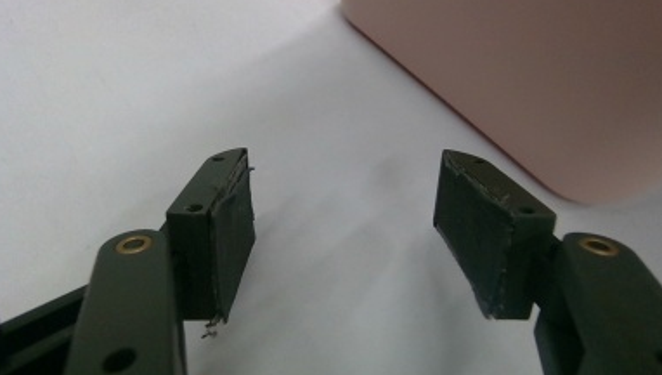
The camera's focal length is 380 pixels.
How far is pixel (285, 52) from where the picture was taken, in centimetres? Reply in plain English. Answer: Along the camera's viewing axis, pixel (285, 52) is 16.5 cm out.
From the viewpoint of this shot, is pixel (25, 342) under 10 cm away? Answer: Yes
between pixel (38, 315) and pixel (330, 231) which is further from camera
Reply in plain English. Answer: Of pixel (38, 315) and pixel (330, 231), the one with the larger depth is pixel (330, 231).
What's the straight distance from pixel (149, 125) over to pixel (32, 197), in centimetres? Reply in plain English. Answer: Taking depth into account, pixel (149, 125) and pixel (32, 197) are 4.4 cm apart.
